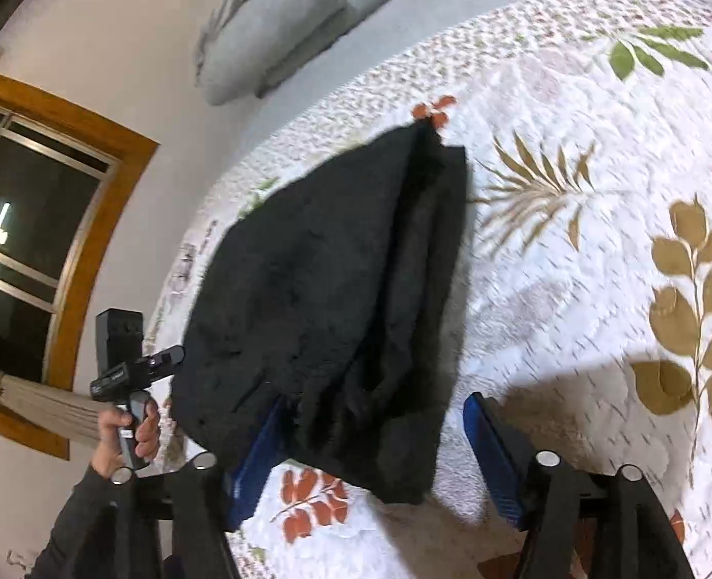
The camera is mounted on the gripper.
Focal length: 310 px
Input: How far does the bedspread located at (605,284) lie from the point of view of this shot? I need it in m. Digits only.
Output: 0.100
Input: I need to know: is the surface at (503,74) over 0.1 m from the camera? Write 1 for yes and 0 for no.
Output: 1
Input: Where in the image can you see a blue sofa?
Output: Not in this picture
